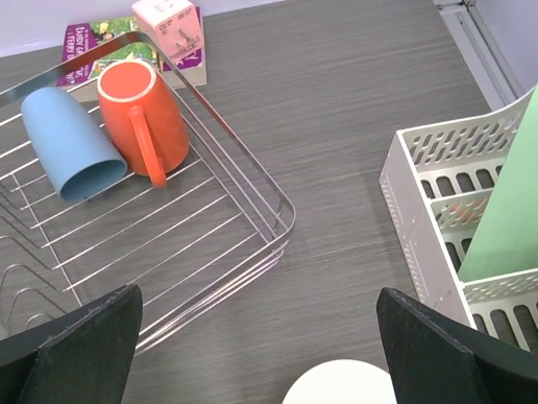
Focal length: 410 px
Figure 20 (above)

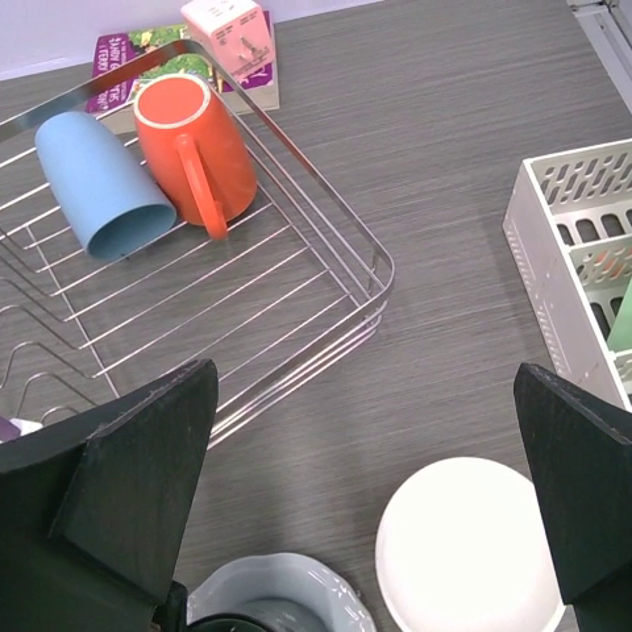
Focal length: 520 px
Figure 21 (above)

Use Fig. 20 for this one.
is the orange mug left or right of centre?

left

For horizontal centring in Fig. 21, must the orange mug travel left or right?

right

